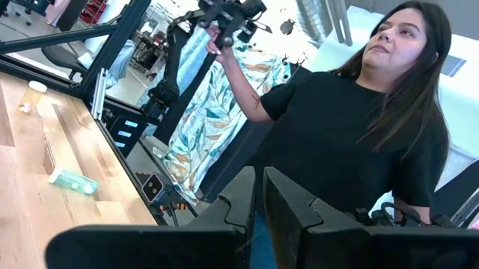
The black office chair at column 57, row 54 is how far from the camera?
71 in
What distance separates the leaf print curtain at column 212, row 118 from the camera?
108 in
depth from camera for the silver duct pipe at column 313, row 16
116 in
